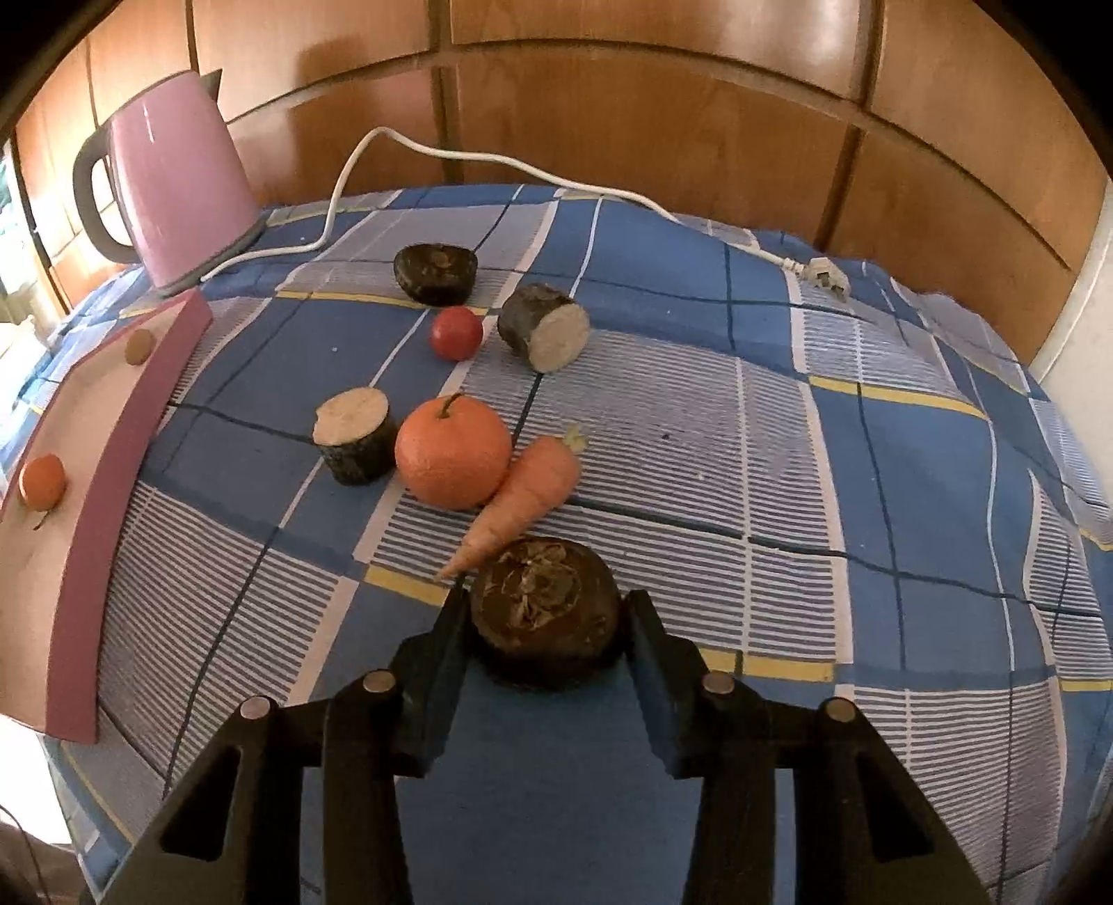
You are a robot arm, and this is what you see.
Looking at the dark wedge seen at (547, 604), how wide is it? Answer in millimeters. 39 mm
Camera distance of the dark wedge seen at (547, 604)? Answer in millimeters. 104 mm
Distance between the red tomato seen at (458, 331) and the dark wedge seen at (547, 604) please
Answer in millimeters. 136 mm
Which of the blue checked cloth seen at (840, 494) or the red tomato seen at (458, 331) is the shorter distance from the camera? the blue checked cloth
